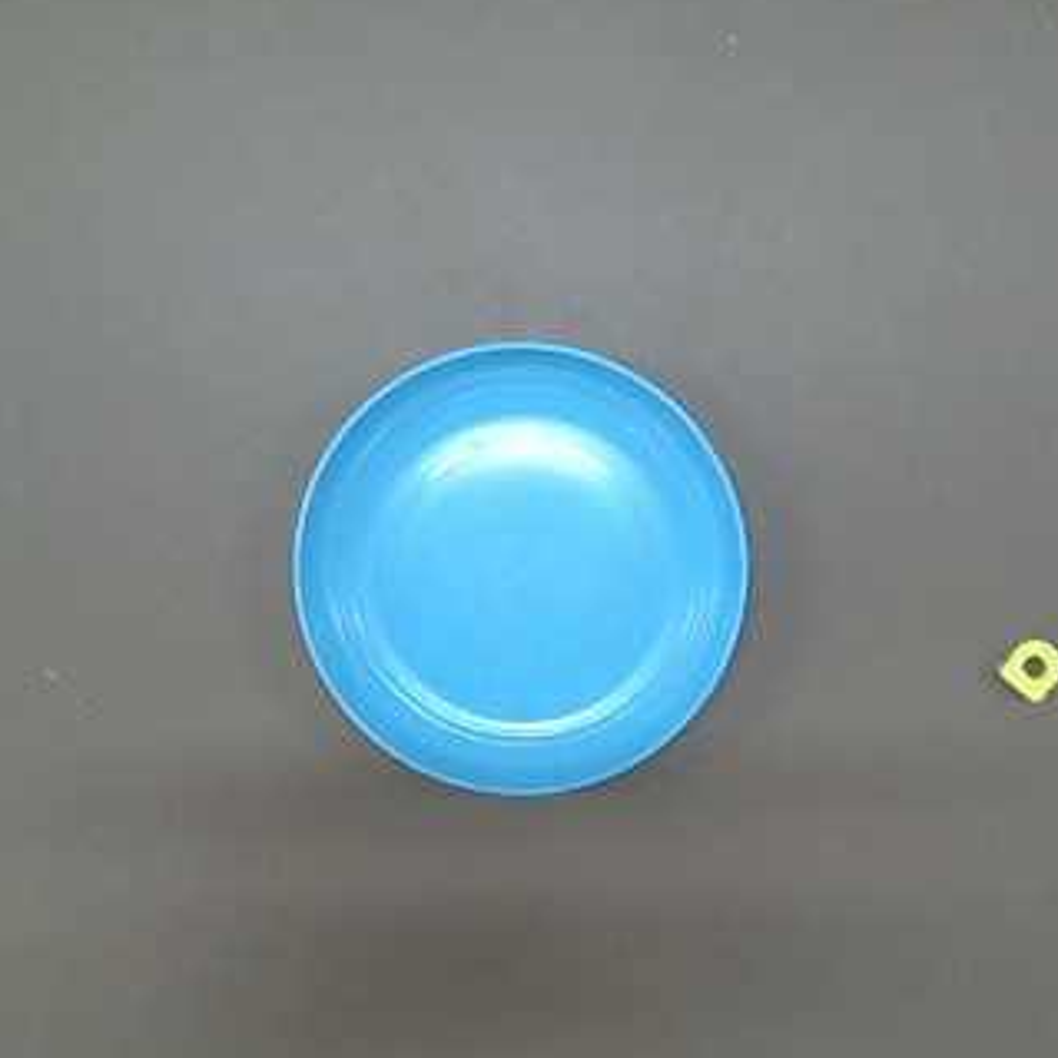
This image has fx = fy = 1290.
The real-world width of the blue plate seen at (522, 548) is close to 0.195m.
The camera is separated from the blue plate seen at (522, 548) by 0.577m.
